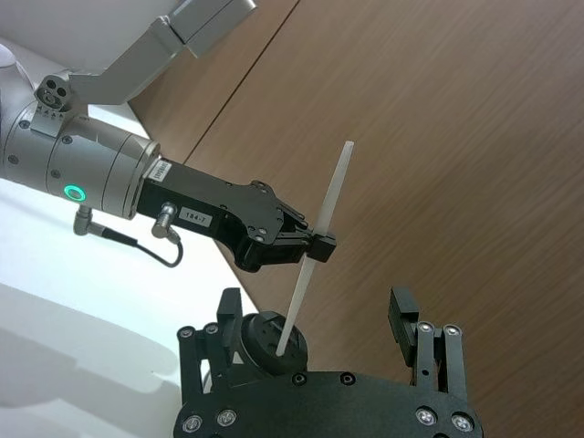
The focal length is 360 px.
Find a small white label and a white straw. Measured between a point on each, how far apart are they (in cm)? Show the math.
Small white label: at (189, 214), depth ≈ 23.8 cm
White straw: at (321, 227), depth ≈ 27.4 cm
Difference in the image plane ≈ 9.1 cm
Depth difference = 27.4 − 23.8 = 3.6 cm
Total distance = √(difference in the image plane² + depth difference²) = √(9.1² + 3.6²) = 9.8 cm
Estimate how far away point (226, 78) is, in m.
0.730
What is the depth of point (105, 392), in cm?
32.3
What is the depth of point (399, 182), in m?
0.494
